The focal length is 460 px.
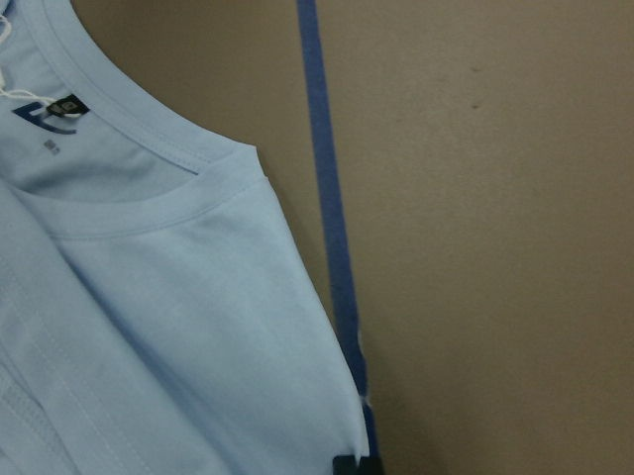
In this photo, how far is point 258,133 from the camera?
0.720 feet

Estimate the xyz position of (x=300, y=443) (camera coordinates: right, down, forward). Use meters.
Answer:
(-0.007, 0.078, 0.172)

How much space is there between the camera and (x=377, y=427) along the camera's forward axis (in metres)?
0.175

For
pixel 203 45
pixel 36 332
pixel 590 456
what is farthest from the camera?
pixel 203 45

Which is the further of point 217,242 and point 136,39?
point 136,39

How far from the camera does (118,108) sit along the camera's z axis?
0.746ft

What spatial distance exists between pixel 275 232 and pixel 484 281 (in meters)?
0.091

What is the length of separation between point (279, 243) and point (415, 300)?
6.2cm

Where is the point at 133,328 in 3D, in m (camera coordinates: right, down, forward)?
(-0.078, 0.039, 0.193)

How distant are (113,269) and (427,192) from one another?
14.3 cm

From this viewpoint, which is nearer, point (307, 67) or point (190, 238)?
point (190, 238)

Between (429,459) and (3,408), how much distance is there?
16.8 centimetres

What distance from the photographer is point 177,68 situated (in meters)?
0.234

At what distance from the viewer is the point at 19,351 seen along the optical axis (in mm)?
188

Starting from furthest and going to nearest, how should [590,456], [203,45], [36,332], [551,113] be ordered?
[203,45], [551,113], [36,332], [590,456]

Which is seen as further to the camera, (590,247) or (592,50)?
(592,50)

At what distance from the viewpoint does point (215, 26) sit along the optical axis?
0.792 feet

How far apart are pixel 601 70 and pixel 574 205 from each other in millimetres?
76

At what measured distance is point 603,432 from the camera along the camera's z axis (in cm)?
17.1

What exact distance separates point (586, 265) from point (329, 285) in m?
0.108

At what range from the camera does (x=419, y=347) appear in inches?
7.23

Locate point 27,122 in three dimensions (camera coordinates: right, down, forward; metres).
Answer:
(-0.145, -0.057, 0.227)

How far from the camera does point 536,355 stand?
0.181 meters
